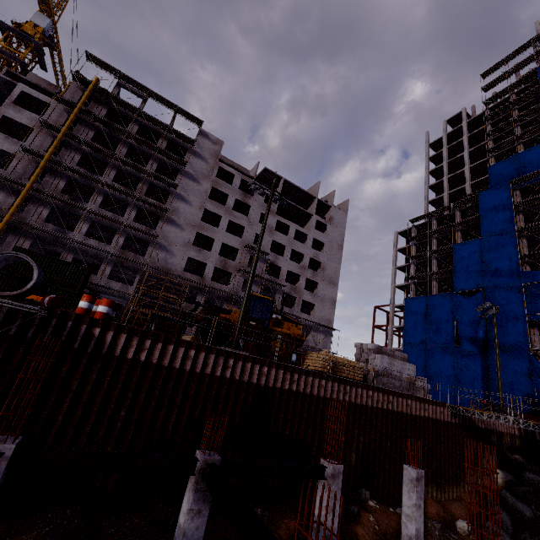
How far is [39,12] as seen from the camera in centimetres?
4491

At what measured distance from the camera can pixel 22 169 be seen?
1190 inches

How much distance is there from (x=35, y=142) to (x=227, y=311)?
32.9 meters

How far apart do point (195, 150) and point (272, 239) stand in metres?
18.1

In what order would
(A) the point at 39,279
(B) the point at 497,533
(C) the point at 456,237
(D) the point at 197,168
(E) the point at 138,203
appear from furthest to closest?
(C) the point at 456,237 → (D) the point at 197,168 → (E) the point at 138,203 → (A) the point at 39,279 → (B) the point at 497,533

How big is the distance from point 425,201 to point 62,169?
208ft

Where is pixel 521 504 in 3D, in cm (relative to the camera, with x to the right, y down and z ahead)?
(1694, 1586, 1822)

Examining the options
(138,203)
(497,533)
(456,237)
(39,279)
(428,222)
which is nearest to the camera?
(497,533)

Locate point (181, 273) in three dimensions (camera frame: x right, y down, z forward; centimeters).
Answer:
(-1196, 52, 3662)

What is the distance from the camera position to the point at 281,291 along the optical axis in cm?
4403

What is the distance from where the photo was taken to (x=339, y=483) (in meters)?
9.93

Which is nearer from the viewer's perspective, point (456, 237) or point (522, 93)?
point (456, 237)

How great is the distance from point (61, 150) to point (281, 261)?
32.6 m

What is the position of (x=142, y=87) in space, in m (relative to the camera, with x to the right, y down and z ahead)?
(-18.01, -25.73, 38.03)

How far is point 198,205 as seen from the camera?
131 ft

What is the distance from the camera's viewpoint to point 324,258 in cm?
5025

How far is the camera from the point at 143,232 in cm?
3447

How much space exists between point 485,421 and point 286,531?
72.4 ft

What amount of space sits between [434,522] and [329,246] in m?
41.0

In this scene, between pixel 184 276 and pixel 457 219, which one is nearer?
pixel 184 276

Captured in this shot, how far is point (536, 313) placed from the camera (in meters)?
31.8

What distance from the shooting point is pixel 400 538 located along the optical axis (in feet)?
41.0

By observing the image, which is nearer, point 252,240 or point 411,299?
point 252,240
